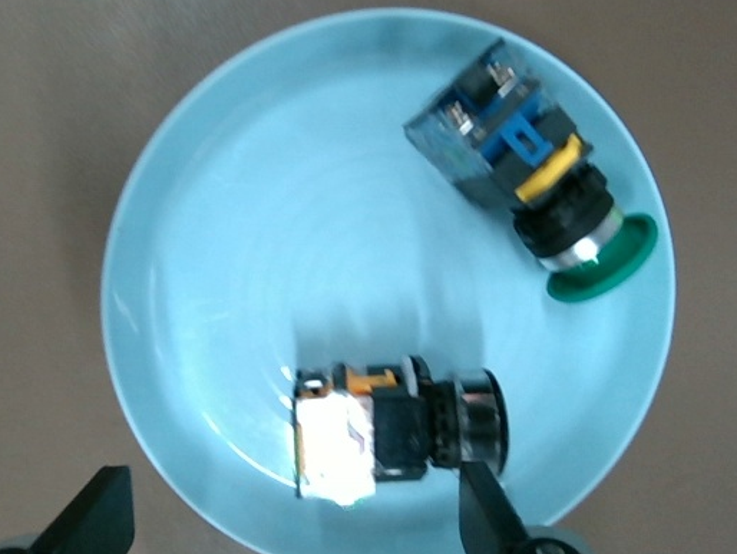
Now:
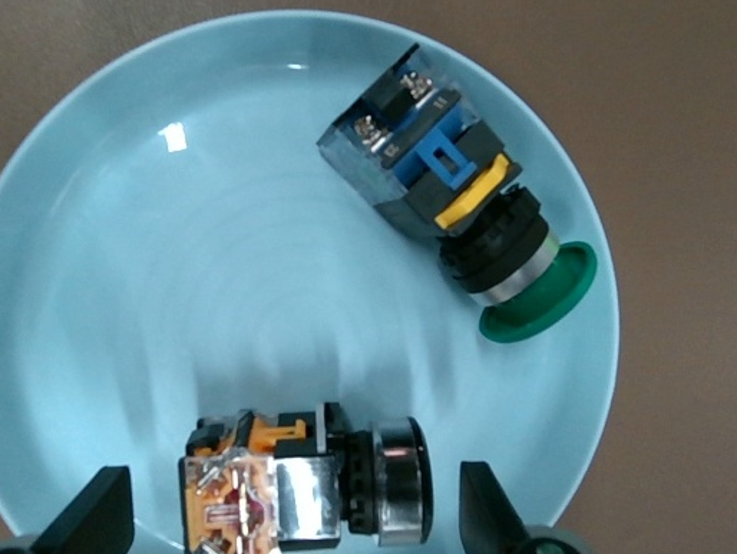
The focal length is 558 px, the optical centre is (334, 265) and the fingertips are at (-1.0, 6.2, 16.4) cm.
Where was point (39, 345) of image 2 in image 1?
[166, 302]
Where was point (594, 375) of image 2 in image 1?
[650, 335]
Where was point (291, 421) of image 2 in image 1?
[380, 371]
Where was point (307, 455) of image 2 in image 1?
[399, 399]
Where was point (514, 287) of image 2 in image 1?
[580, 254]
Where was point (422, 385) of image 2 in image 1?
[493, 340]
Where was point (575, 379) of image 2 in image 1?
[632, 338]
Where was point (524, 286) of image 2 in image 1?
[590, 253]
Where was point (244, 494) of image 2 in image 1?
[345, 431]
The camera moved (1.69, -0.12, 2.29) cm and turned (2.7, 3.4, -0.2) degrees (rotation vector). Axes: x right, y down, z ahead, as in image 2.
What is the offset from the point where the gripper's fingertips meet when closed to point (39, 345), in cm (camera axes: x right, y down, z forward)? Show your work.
In image 1: (166, 302)
Lens distortion: small
With the camera's turn undone = (166, 302) rotated by (-2.7, -3.4, 0.2) degrees = (128, 329)
Disparity in x = 128 − 39 = 89 px
Pixels from centre = 128 − 334 = -206 px
Depth = (focal length × move right − pixels from centre × move ahead) ÷ disparity = (558 × 1.69 − (-206) × 2.29) ÷ 89 = (943.02 − (-471.74)) ÷ 89 = 1414.76 ÷ 89 = 15.9 cm
Right of the camera = (x − centre x) × depth ÷ focal length = (39 − 334) × 15.9 ÷ 558 = -8.4 cm
Down from the camera = (y − centre y) × depth ÷ focal length = (345 − 265) × 15.9 ÷ 558 = 2.3 cm
Offset = (right, down, depth) − fingertips = (-8.4, 2.3, 15.9) − (-1.0, 6.2, 16.4) = (-7.4, -3.9, -0.5) cm
Between the fingers? no
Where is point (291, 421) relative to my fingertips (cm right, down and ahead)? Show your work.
In image 1: (380, 371)
Lens distortion: small
With the camera's turn undone = (380, 371) rotated by (-2.7, -3.4, 0.2) degrees = (347, 398)
Disparity in x = 347 − 291 = 56 px
Pixels from centre = 347 − 334 = 13 px
Depth = (focal length × move right − pixels from centre × move ahead) ÷ disparity = (558 × 1.69 − 13 × 2.29) ÷ 56 = (943.02 − 29.77) ÷ 56 = 913.25 ÷ 56 = 16.3 cm
Right of the camera = (x − centre x) × depth ÷ focal length = (291 − 334) × 16.3 ÷ 558 = -1.3 cm
Down from the camera = (y − centre y) × depth ÷ focal length = (421 − 265) × 16.3 ÷ 558 = 4.6 cm
Offset = (right, down, depth) − fingertips = (-1.3, 4.6, 16.3) − (-1.0, 6.2, 16.4) = (-0.3, -1.6, -0.1) cm
Between the fingers? maybe
